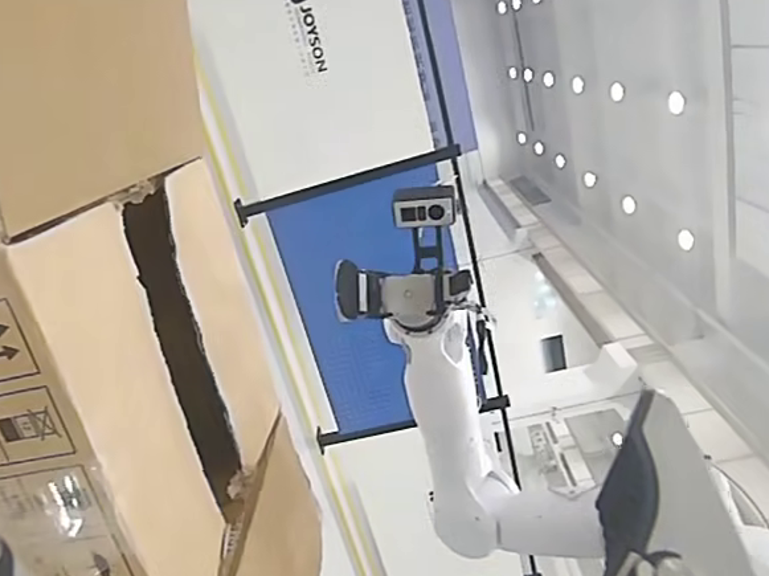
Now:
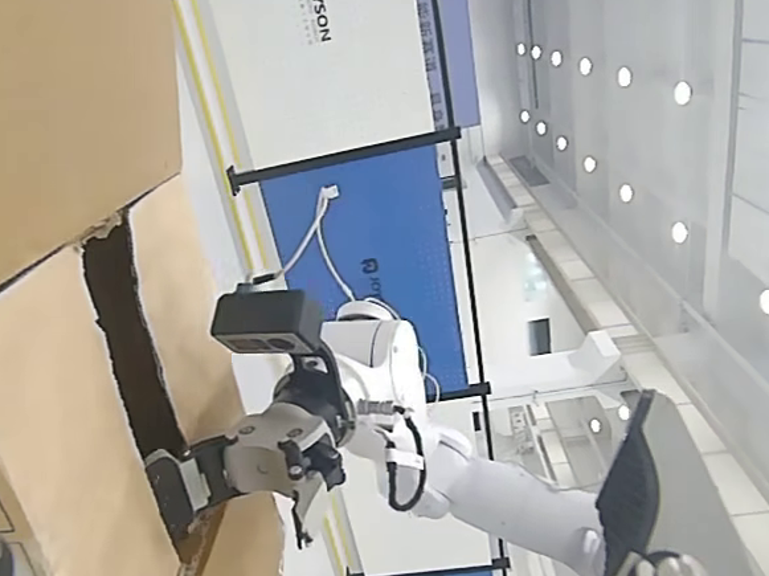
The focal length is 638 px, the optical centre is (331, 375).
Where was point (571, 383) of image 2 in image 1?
[589, 397]
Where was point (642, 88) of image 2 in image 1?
[636, 101]
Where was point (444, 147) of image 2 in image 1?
[445, 166]
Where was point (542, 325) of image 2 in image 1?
[555, 341]
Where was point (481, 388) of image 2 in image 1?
[500, 402]
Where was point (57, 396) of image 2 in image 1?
[109, 333]
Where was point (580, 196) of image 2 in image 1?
[583, 212]
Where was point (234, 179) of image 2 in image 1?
[242, 211]
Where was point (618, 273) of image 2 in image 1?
[627, 284]
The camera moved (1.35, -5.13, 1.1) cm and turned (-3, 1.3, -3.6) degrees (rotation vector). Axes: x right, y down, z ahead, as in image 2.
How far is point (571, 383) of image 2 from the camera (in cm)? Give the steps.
Match in image 1: (589, 397)
Lens distortion: small
With the camera's turn undone = (589, 397) rotated by (3, -1.3, 3.6) degrees = (571, 379)
Shift in y = 379 - 383 = -4 px, too small to triangulate
Estimated depth ≈ 649.3 cm
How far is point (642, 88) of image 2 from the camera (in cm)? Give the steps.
Match in image 1: (636, 101)
Lens distortion: too large to triangulate
Estimated depth ≈ 635.5 cm
